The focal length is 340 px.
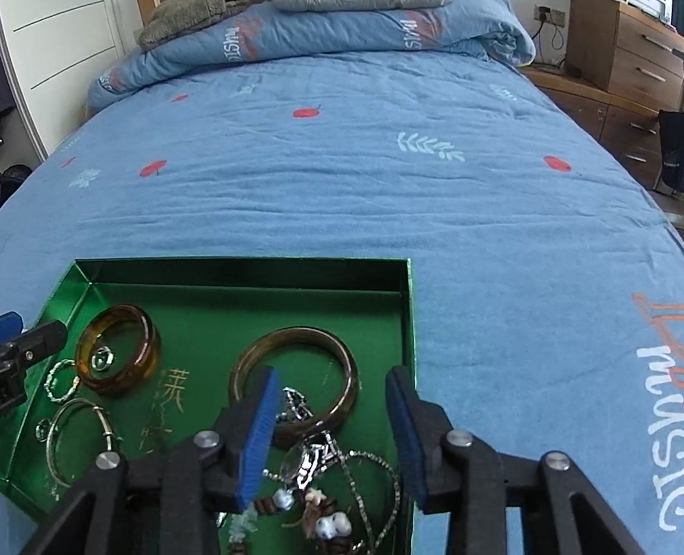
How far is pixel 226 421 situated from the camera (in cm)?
8.2

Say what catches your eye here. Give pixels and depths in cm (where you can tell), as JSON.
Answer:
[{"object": "brown bangle", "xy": [294, 382]}, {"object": "thin chain", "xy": [382, 493]}, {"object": "watch", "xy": [306, 469], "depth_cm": 15.3}]

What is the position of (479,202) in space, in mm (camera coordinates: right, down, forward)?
(138, -76, 316)

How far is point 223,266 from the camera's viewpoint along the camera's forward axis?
23.3cm

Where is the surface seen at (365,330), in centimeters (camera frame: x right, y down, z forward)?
(1.5, 3.5, 21.9)

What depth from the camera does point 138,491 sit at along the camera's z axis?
0.195 feet

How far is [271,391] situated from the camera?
10.4 centimetres

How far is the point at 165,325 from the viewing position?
229mm

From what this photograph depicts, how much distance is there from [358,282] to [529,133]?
425mm

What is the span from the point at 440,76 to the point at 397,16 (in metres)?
0.329

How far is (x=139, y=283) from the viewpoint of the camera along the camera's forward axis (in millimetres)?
256

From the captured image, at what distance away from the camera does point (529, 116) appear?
1.651 feet

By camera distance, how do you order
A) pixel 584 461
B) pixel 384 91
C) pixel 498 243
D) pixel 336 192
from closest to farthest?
pixel 584 461
pixel 498 243
pixel 336 192
pixel 384 91

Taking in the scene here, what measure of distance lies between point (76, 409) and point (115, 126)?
2.537 ft

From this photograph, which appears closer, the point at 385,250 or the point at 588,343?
the point at 588,343

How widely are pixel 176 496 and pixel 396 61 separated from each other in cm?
93.7

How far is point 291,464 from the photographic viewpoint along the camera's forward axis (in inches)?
6.14

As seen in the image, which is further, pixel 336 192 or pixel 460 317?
pixel 336 192
